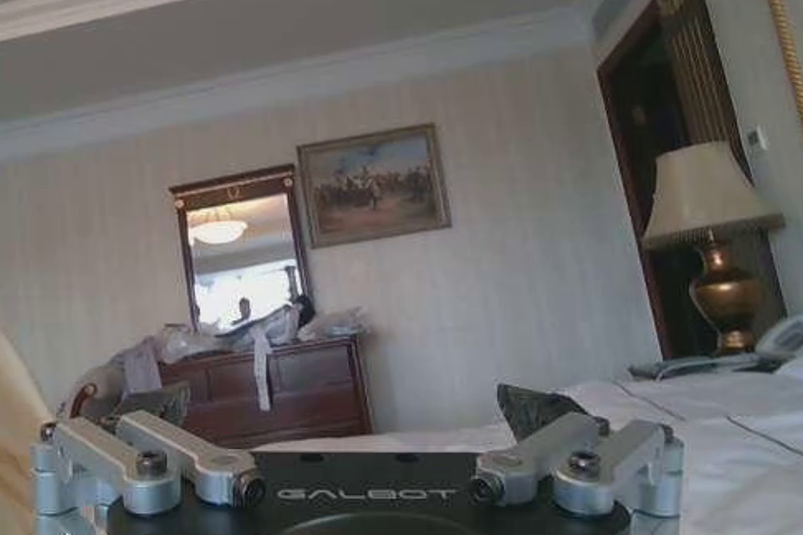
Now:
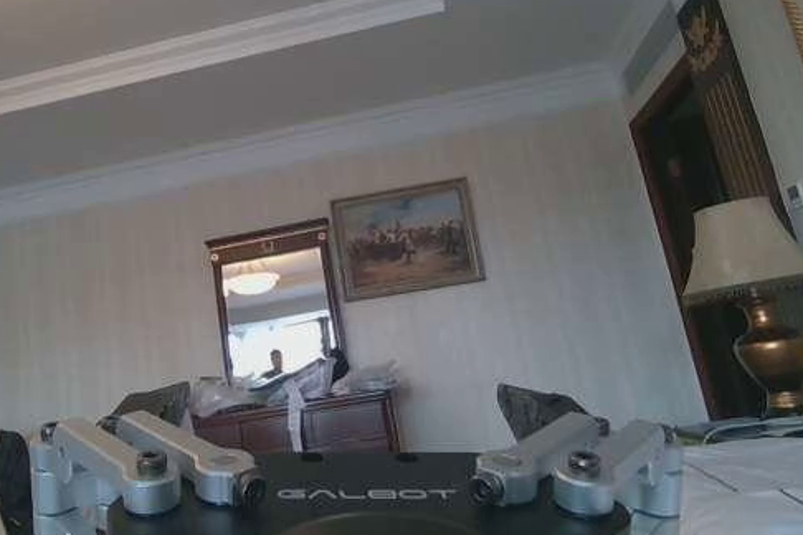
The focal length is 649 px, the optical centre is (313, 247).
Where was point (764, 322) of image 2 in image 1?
[719, 265]
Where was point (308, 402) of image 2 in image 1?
[274, 347]
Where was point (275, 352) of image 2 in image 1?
[243, 301]
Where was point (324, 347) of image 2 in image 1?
[291, 294]
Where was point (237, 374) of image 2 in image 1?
[203, 320]
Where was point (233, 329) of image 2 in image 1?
[200, 279]
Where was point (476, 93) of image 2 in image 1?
[445, 37]
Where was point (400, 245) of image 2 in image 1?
[367, 191]
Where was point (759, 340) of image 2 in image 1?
[713, 282]
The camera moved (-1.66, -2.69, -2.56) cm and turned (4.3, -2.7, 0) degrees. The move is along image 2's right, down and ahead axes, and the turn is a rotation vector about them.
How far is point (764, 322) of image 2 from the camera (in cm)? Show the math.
Match in image 1: (719, 265)
Lens distortion: small
With the camera's turn undone = (719, 265) rotated by (-4.3, 2.7, 0) degrees = (765, 315)
Shift in y = 315 - 322 = -7 px, too small to triangulate
Estimated depth ~ 217.4 cm
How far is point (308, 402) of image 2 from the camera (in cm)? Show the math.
Match in image 1: (274, 347)
Lens distortion: small
With the camera's turn undone = (274, 347) rotated by (-4.3, 2.7, 0) degrees = (304, 397)
Shift in y = 397 - 402 = -5 px, too small to triangulate
Estimated depth ~ 323.1 cm
